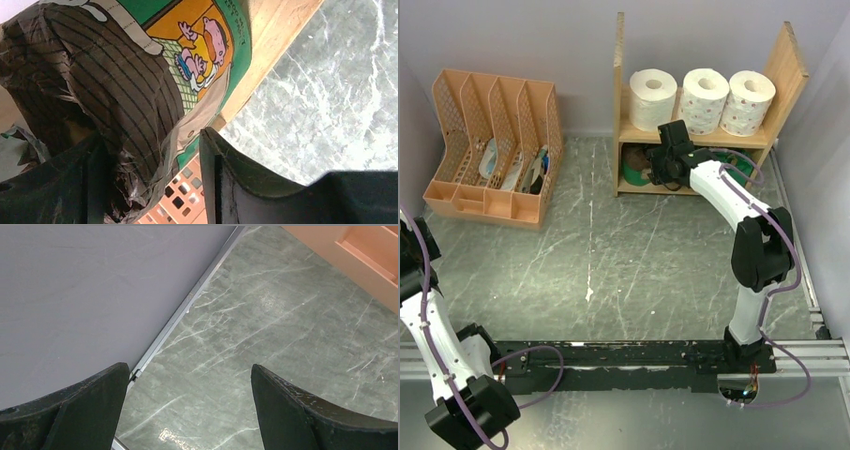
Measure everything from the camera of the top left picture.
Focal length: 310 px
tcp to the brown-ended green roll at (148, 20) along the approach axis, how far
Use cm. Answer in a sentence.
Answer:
For the fingertips to be even with the brown-ended green roll at (148, 20), the arm must advance 1.2 cm.
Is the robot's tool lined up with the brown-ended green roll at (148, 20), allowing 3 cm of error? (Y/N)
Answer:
N
